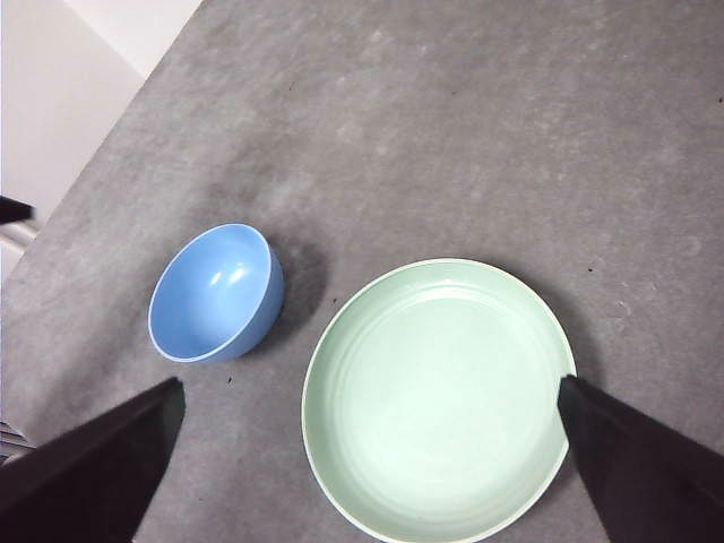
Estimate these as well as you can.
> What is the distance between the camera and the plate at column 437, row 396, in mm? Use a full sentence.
The range from the camera to the plate at column 437, row 396 is 373 millimetres.
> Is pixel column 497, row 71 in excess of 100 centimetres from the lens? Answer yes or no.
no
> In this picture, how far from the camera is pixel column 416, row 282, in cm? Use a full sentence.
The estimated depth of pixel column 416, row 282 from the camera is 40.4 centimetres.
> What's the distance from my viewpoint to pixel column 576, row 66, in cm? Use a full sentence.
From the lens, pixel column 576, row 66 is about 45.9 centimetres away.
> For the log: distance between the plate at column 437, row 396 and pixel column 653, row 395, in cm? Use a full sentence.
The vector from the plate at column 437, row 396 to pixel column 653, row 395 has a length of 13.9 centimetres.
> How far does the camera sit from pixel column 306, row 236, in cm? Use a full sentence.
Pixel column 306, row 236 lies at roughly 50.9 centimetres from the camera.
